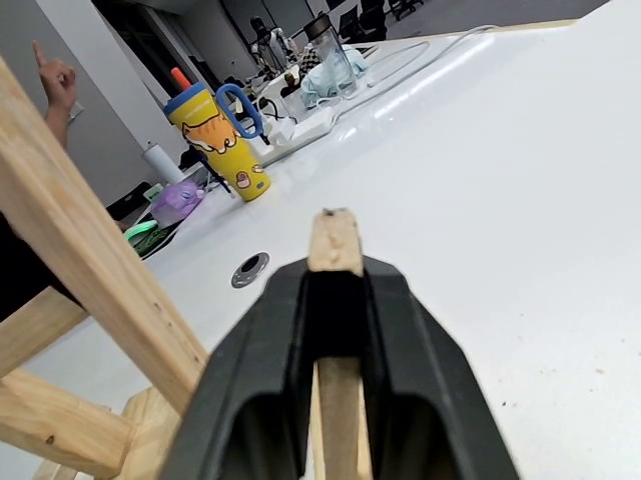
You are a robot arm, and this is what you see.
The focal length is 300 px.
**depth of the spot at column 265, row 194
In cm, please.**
Approximately 57.2 cm.

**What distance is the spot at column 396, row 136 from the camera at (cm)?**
Approximately 43.6 cm.

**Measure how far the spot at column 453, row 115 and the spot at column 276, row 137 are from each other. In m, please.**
Approximately 0.399 m.

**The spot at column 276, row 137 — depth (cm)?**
Approximately 67.0 cm.

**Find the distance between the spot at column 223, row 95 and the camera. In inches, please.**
Approximately 21.4 in.

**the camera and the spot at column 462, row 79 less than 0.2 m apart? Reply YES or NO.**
NO.

